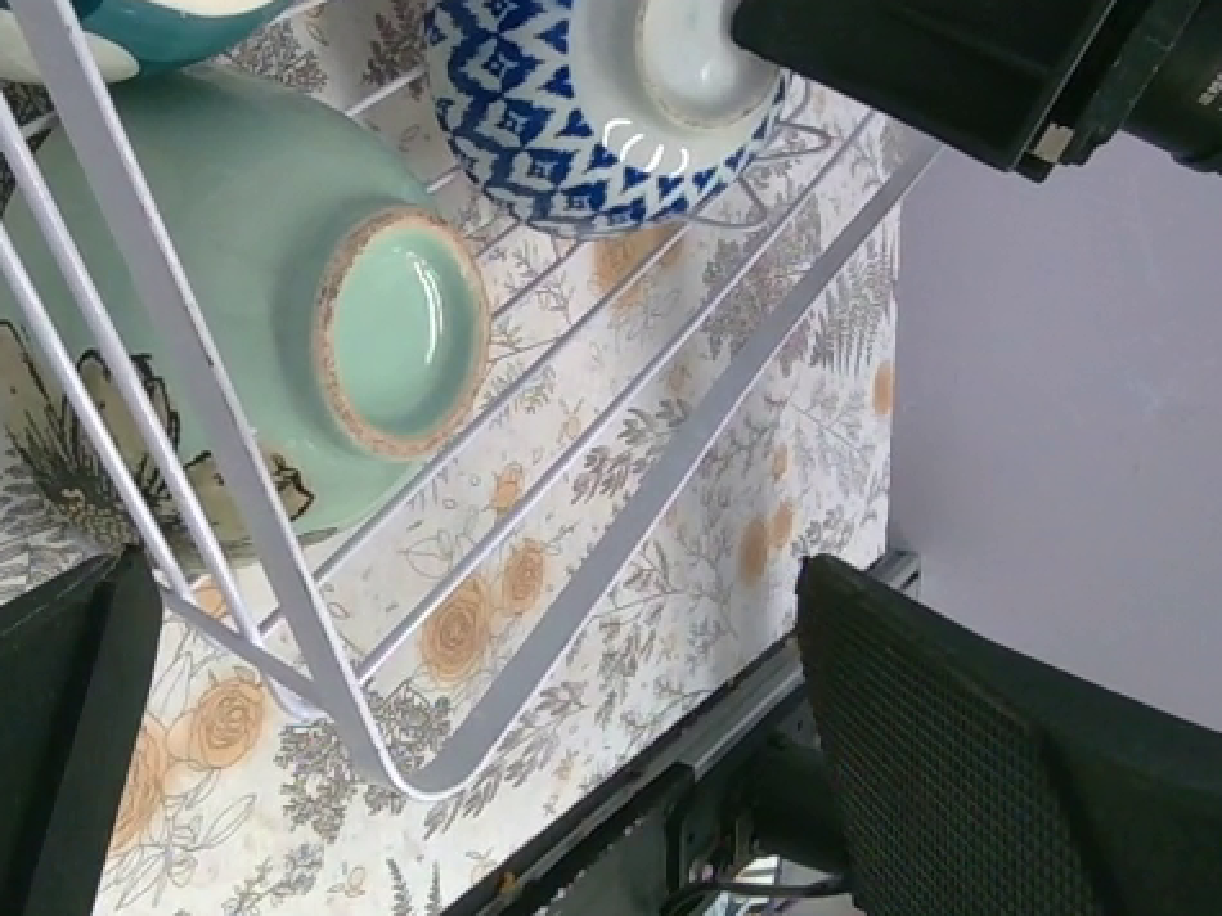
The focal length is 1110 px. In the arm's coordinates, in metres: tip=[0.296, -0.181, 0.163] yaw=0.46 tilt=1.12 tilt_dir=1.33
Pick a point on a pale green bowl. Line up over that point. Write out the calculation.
Pale green bowl: pixel (263, 286)
Spot straight below the gripper: (271, 528)
Offset right in the picture ~ 0.030 m
Offset up in the picture ~ 0.038 m
Picture right, in the arm's axes = (cos(yaw), sin(yaw)) = (cos(0.46), sin(0.46)) = (0.896, 0.444)
Picture up, in the arm's axes = (-sin(yaw), cos(yaw)) = (-0.444, 0.896)
Move = offset right * picture right + offset up * picture up = 0.030 * (0.896, 0.444) + 0.038 * (-0.444, 0.896) = (0.010, 0.047) m
Target = tip + move = (0.296, -0.181) + (0.010, 0.047) = (0.306, -0.134) m
Length of the move = sqrt(0.010**2 + 0.047**2) = 0.048 m
Lined up to begin with (within 0.02 m)? 0.048 >= 0.02, so no
